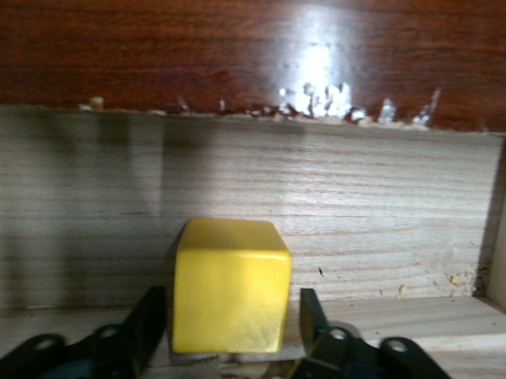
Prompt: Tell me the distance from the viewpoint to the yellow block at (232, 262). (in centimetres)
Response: approximately 12.6 cm

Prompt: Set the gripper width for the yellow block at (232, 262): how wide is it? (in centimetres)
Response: approximately 4.8 cm

